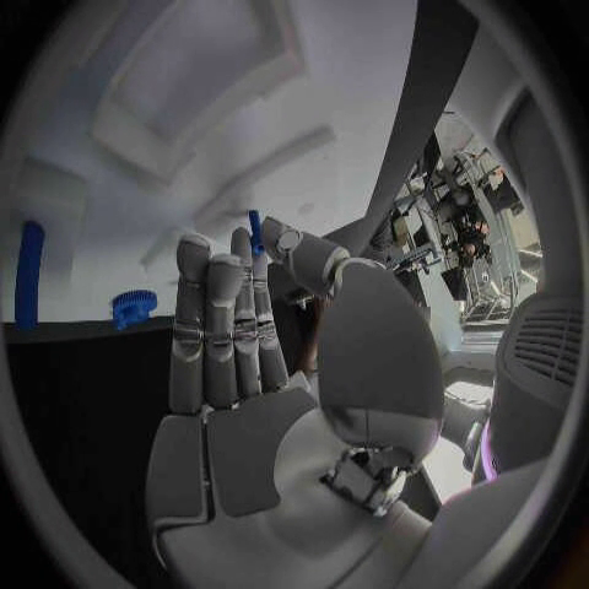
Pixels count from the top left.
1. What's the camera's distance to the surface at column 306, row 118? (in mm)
It's roughly 70 millimetres from the lens.
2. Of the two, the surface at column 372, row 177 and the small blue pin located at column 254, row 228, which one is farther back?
I'd go with the surface at column 372, row 177.
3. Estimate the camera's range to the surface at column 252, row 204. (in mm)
Its depth is about 116 millimetres.
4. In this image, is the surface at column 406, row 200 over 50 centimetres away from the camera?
yes
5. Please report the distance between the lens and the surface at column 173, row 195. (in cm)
It's about 8.0 centimetres away.
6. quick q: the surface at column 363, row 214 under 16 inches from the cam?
yes
